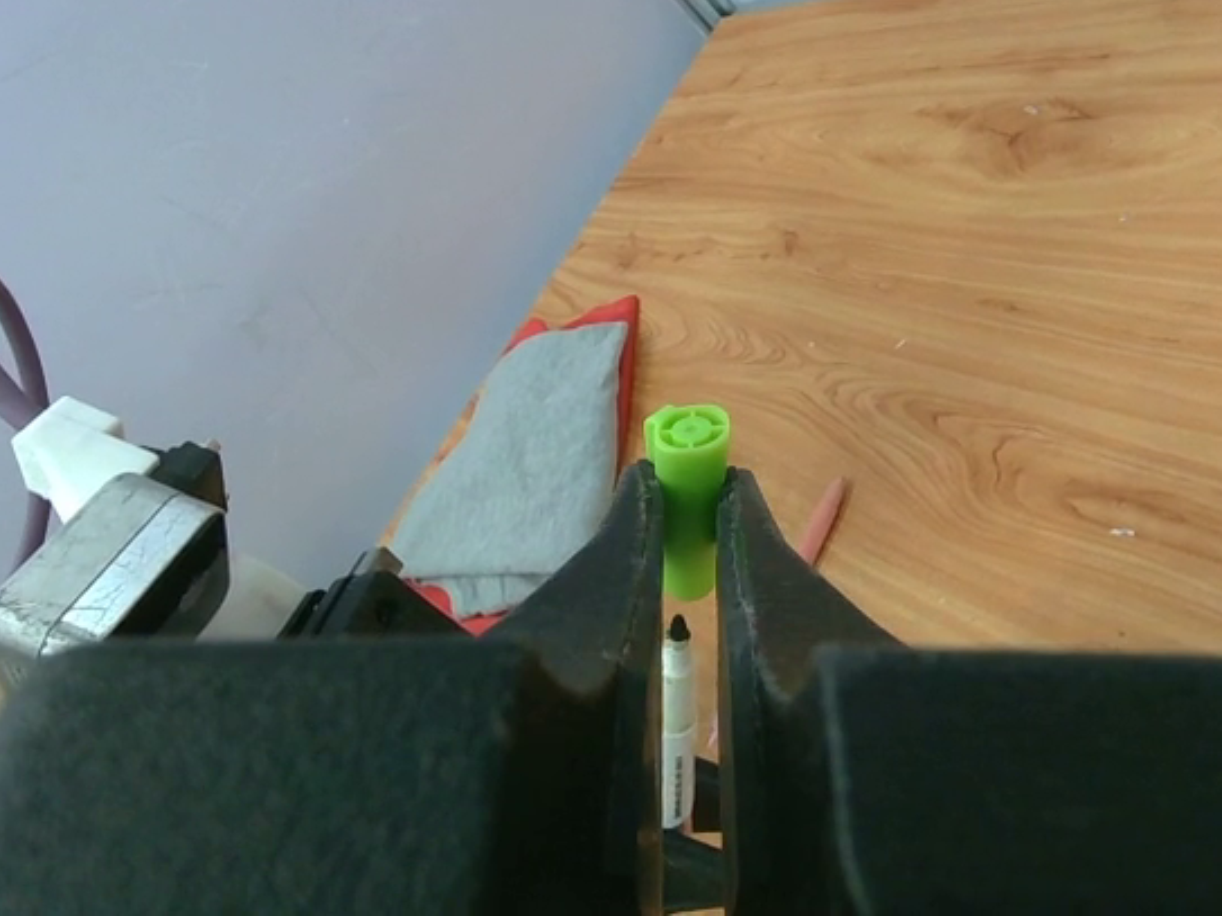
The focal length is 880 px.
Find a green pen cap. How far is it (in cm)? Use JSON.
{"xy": [687, 437], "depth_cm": 13.1}
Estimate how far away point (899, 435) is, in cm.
44.7
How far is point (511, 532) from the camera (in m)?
0.561
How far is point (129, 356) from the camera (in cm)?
68.0
